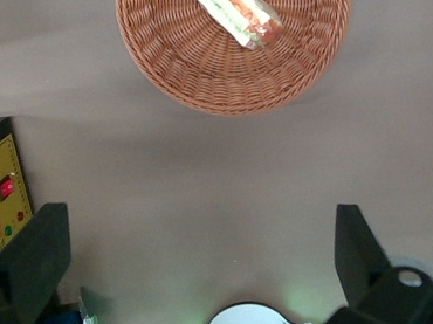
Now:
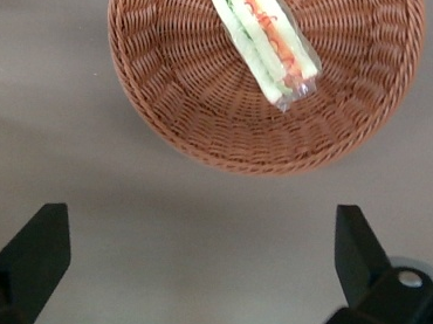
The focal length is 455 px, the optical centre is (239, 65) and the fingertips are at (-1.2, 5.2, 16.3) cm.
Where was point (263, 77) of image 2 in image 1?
[234, 30]
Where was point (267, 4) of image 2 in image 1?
out of view
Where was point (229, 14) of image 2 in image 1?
out of view
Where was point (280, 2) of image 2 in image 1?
out of view
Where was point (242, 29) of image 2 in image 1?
[214, 3]
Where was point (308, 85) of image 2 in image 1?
[267, 29]
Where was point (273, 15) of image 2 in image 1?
out of view
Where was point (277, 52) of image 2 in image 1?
[240, 11]
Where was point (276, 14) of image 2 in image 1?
out of view
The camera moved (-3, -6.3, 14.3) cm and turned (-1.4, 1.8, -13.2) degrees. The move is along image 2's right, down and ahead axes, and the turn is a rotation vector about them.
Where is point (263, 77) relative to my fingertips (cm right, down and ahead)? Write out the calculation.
Same point in image 1: (234, 30)
Lens distortion: small
Corrected for the turn = (234, 30) rotated by (1.4, -1.8, 13.2) degrees = (229, 17)
Shift in y = 17 - 77 = -60 px
Pixels from centre = 17 - 65 = -48 px
Depth = (focal length × move down - pixels from centre × move ahead) / shift = (455 × (-6.3) - (-48) × 14.3) / (-60) = (-2866.5 - (-686.4)) / (-60) = -2180.1 / (-60) = 36.3 cm
Right of the camera = (x - centre x) × depth / focal length = (263 - 239) × 36.3 / 455 = 1.9 cm
Down from the camera = (y - centre y) × depth / focal length = (77 - 65) × 36.3 / 455 = 1.0 cm
From the fingertips = (right, down, depth) - fingertips = (1.9, 1.0, 36.3) - (-1.2, 5.2, 16.3) = (3.1, -4.2, 20.0) cm
Between the fingers? no
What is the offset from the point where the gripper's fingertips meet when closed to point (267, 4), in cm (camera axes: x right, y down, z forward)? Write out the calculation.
Same point in image 1: out of view, so can't triangulate
Estimated depth ≈ 38.8 cm
Right of the camera = (x - centre x) × depth / focal length = (267 - 239) × 38.8 / 455 = 2.4 cm
Down from the camera = (y - centre y) × depth / focal length = (4 - 65) × 38.8 / 455 = -5.2 cm
From the fingertips = (right, down, depth) - fingertips = (2.4, -5.2, 38.8) - (-1.2, 5.2, 16.3) = (3.6, -10.4, 22.5) cm
Between the fingers? no
